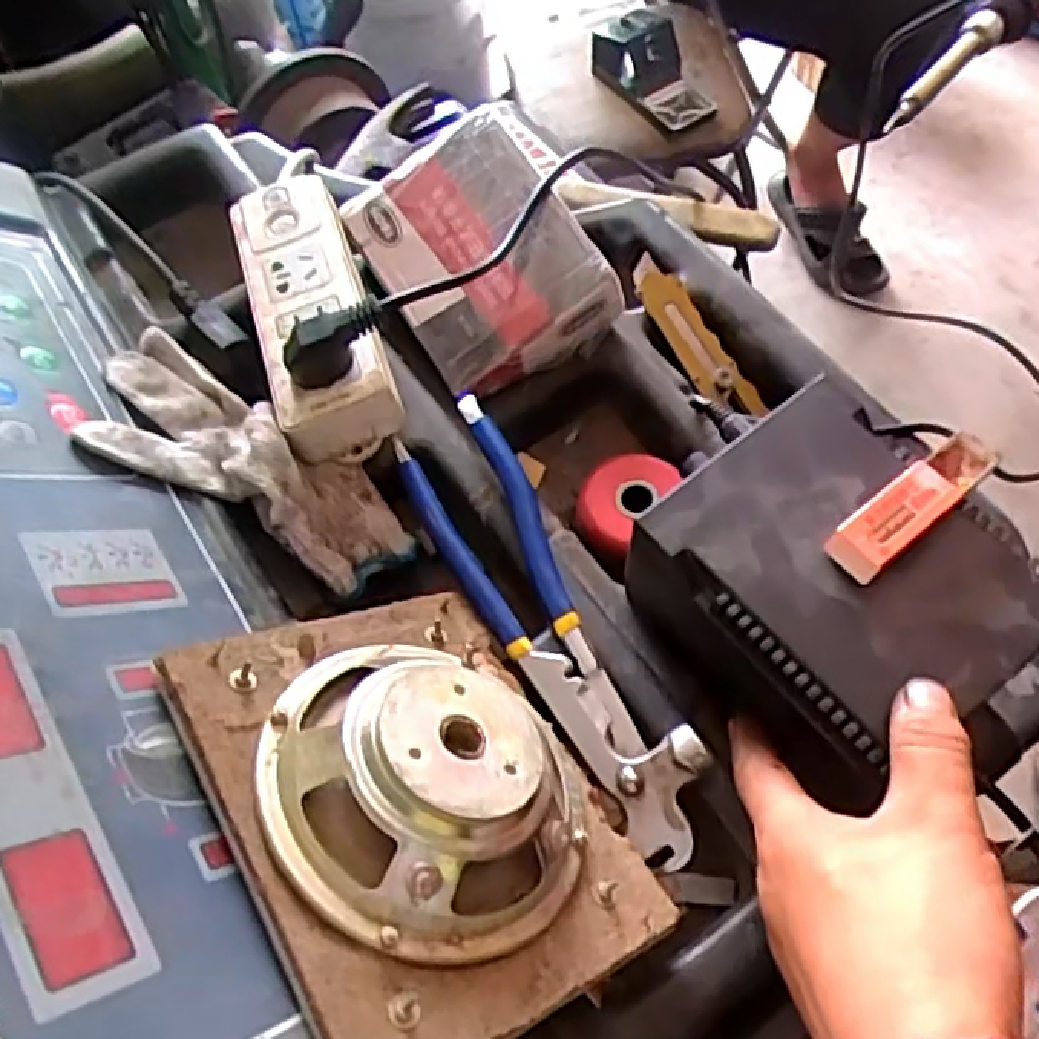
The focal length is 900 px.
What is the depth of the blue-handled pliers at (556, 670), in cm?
40.1
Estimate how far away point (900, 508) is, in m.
0.338
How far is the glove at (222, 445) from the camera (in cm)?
43.0
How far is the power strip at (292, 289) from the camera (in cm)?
47.1
